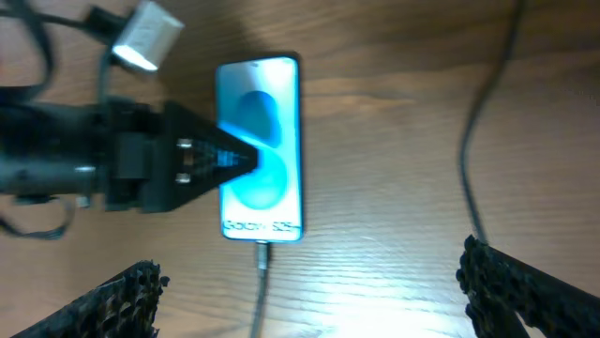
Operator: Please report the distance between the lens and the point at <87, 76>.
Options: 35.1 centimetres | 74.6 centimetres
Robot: 35.1 centimetres
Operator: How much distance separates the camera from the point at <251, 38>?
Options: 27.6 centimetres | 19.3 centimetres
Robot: 27.6 centimetres
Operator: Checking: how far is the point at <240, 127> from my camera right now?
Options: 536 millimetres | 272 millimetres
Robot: 272 millimetres
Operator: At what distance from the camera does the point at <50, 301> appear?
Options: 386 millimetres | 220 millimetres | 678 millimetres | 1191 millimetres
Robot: 386 millimetres
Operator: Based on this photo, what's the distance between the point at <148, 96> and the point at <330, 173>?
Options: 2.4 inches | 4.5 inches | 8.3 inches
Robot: 8.3 inches
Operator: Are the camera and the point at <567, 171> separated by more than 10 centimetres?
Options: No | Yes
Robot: Yes
